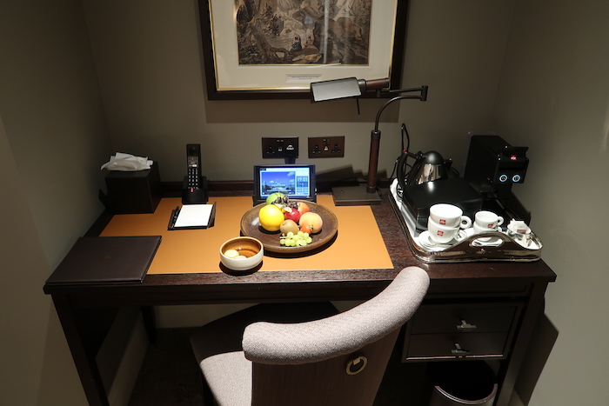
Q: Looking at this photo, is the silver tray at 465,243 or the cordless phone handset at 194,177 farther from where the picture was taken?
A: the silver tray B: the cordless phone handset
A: B
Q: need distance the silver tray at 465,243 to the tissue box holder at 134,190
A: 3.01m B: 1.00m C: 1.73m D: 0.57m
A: B
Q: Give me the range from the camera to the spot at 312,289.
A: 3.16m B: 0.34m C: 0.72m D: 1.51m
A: D
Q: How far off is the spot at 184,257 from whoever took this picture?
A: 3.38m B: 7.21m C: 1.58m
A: C
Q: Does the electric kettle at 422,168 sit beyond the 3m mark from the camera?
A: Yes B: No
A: B
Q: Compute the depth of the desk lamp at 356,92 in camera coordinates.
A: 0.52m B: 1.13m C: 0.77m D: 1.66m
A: D
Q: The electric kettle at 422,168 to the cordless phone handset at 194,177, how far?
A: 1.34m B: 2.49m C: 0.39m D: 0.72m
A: D
